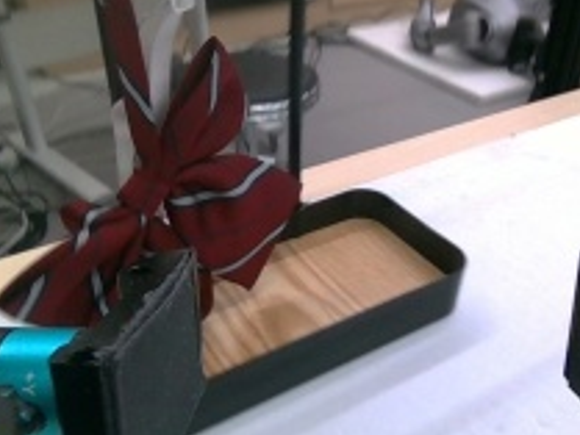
(1) How far from the camera would you say point [500, 425] is?
A. 0.145 m
B. 0.045 m
C. 0.260 m
D. 0.080 m
Solution: C.
(2) In this picture, how far from the camera is point [339, 70]?
A. 4.551 m
B. 2.558 m
C. 8.096 m
D. 1.438 m
Solution: B.
(3) Tell me the distance between the camera and the wooden floor at [337, 264].
A. 0.346 m
B. 0.232 m
Solution: A.
(4) For this image, is point [392, 164] less than 0.26 m away from the camera?
A. No
B. Yes
Solution: A.
(5) camera to point [376, 59] distance pls
A. 0.866 m
B. 2.656 m
C. 1.516 m
Solution: B.
